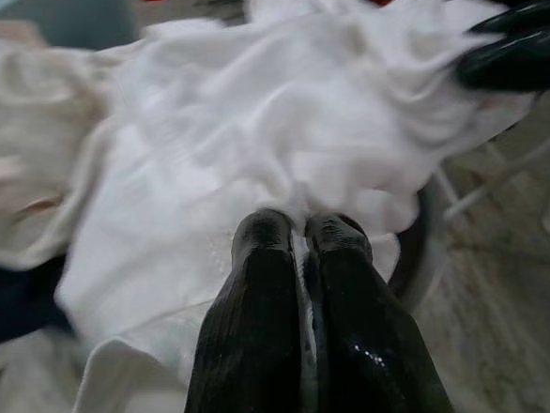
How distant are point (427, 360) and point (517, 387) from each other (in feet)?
3.28

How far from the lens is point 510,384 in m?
0.84

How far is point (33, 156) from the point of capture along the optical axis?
0.18m

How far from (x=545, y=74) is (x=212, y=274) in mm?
172

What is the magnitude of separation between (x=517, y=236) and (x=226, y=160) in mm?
1206

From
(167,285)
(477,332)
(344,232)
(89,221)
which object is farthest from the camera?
(477,332)

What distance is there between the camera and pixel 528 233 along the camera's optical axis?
1117 millimetres

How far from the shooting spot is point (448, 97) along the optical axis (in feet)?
0.60

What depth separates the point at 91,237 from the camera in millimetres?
166

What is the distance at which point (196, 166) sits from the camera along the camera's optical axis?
0.15 metres

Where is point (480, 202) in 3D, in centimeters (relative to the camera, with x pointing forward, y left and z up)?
(117.2, -62.8, 1.3)

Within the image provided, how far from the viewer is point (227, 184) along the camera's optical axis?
129 mm

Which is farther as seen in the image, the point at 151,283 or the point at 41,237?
the point at 41,237

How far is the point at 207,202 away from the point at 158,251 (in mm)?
25

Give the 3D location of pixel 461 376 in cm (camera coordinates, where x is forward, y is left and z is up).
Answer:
(83.0, -40.7, -37.3)

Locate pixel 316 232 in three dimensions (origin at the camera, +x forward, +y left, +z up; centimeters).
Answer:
(8.8, -1.0, -0.6)

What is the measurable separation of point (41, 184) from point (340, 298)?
17.4 cm

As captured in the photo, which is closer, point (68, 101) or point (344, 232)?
point (344, 232)

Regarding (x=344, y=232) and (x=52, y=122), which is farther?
(x=52, y=122)

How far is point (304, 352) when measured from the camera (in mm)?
60

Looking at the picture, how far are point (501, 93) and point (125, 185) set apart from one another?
184 mm

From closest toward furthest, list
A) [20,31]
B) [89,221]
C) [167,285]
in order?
[167,285] → [89,221] → [20,31]

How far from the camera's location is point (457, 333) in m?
0.89
